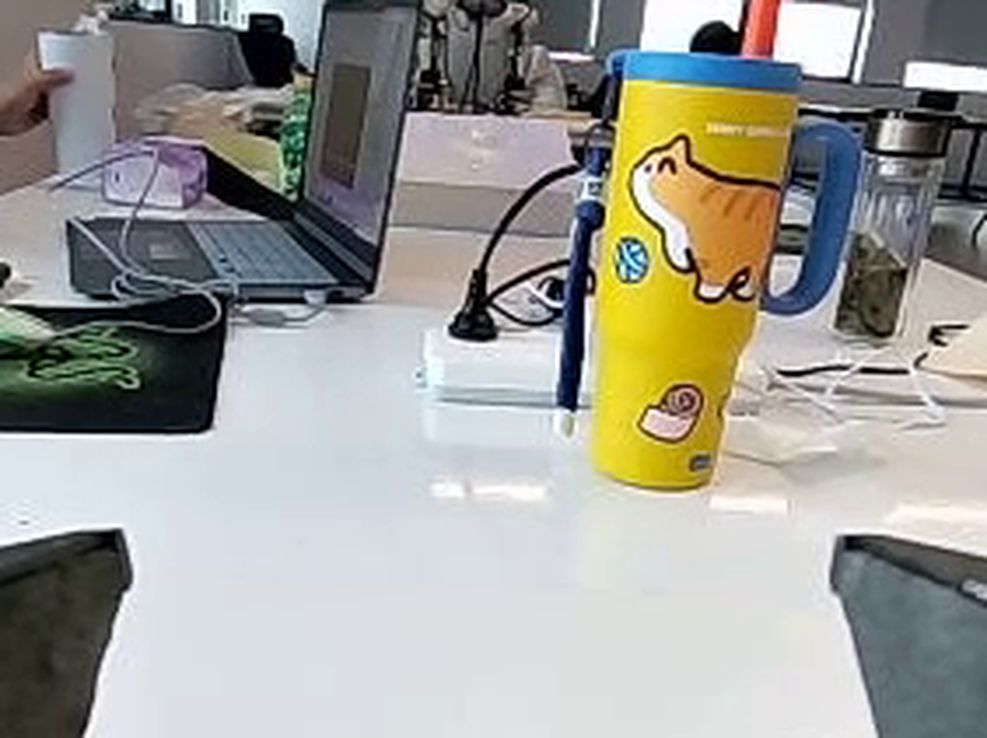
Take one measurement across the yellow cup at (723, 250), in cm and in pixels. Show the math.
Physical size ≈ 20.4 cm
Edges: (694, 486), (747, 60)
Size in the image = √((747 - 694)² + (486 - 60)²) = 429 px
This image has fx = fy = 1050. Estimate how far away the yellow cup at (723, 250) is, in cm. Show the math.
Depth = focal length · physical size / size in the image = 1050 · 20.4 / 429 = 49.9 cm
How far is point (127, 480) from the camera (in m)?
0.50
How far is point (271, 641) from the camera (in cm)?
37.4
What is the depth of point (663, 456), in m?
0.54
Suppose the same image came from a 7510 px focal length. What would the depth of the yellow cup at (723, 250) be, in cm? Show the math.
Depth = focal length · physical size / size in the image = 7510 · 20.4 / 429 = 357.1 cm
